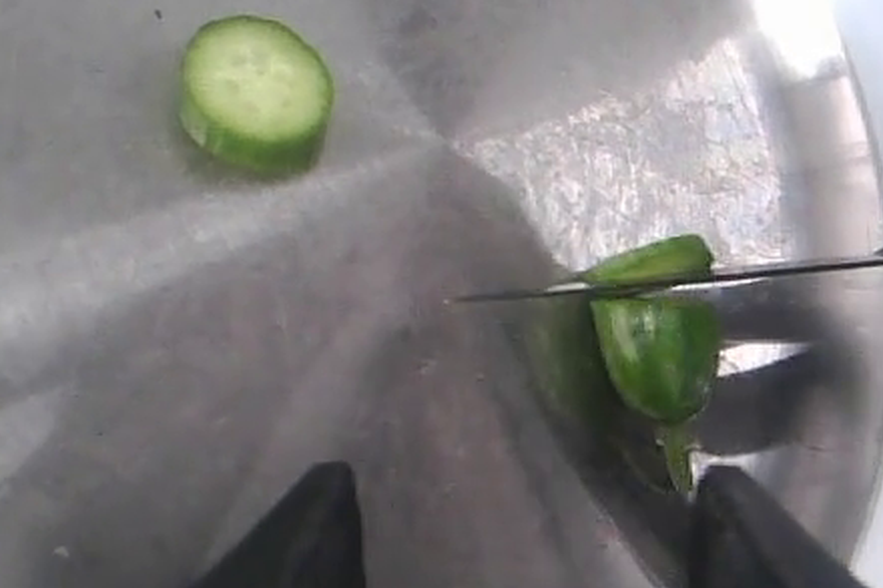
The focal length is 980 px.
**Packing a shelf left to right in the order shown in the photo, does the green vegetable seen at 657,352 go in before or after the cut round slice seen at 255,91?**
after

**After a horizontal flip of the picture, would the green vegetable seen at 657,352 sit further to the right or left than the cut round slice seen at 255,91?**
left

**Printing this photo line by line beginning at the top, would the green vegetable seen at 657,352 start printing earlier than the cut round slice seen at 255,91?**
no

